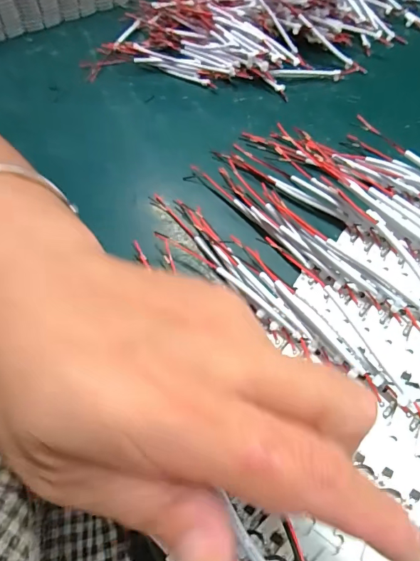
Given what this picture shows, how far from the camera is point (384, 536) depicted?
0.097 m

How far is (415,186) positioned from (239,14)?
30.1cm

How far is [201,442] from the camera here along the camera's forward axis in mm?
97

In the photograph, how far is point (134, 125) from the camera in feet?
1.425

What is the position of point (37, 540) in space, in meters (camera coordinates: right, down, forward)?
(-0.098, 0.157, 0.253)

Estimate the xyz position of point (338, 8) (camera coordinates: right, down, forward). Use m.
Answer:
(0.155, -0.311, 0.455)

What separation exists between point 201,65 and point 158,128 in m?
0.095

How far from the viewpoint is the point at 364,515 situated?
3.80 inches

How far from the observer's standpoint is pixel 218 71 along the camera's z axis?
435 millimetres

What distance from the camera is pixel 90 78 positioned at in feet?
1.594

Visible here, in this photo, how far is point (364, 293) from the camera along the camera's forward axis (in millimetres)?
239

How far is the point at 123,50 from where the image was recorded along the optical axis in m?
0.491

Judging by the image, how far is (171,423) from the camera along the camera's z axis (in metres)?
0.099

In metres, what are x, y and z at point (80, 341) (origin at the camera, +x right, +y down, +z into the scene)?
(-0.033, 0.017, 0.116)
